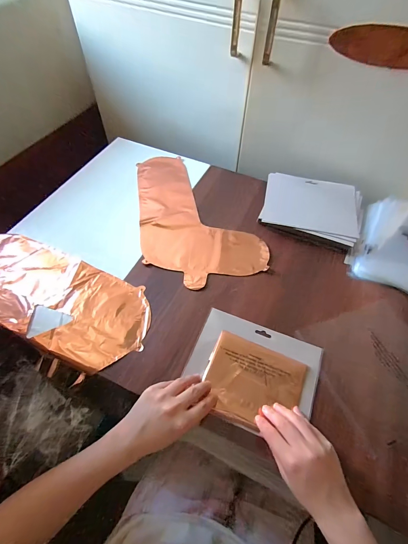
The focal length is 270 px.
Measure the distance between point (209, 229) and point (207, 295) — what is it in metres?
0.17

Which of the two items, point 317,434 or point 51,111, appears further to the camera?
point 51,111

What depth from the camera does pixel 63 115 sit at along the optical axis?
1.14 m

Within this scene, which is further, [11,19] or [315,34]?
[11,19]

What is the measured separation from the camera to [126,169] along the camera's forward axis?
0.77 meters

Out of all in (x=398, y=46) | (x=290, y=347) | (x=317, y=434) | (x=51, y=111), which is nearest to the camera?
(x=317, y=434)

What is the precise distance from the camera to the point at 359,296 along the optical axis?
0.49 m

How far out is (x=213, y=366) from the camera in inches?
15.86

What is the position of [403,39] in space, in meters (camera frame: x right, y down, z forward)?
(0.327, -0.375, 0.492)

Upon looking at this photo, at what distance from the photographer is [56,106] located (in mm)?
1099

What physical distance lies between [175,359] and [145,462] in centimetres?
30.7

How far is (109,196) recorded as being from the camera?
731 mm

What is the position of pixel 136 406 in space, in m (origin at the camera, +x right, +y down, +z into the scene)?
(-0.090, 0.180, 0.331)

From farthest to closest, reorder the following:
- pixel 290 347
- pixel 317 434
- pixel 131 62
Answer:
pixel 131 62 → pixel 290 347 → pixel 317 434

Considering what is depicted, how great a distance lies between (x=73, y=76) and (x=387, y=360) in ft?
4.48

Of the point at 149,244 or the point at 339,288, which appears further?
the point at 149,244

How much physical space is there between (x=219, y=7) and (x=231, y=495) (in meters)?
1.19

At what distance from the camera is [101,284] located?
0.50 m

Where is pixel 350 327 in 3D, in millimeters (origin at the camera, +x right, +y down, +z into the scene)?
(256, 101, 459)

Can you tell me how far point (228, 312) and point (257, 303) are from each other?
5.9 centimetres

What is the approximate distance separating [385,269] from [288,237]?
0.643 ft

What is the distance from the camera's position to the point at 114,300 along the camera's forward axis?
0.48 m

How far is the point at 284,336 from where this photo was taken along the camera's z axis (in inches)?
17.50
